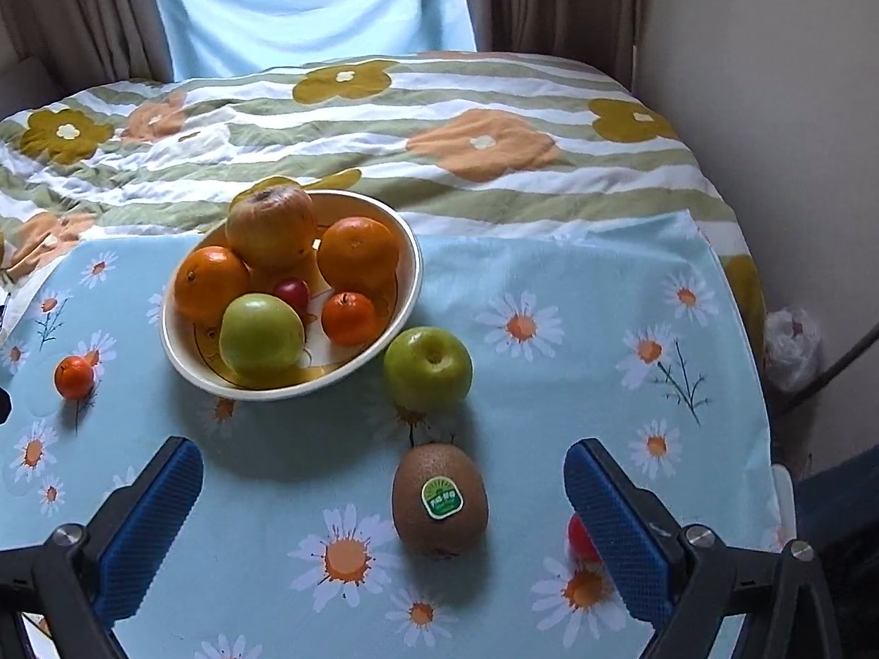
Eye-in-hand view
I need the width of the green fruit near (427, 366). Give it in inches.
2.0 inches
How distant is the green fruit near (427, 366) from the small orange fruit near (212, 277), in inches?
6.4 inches
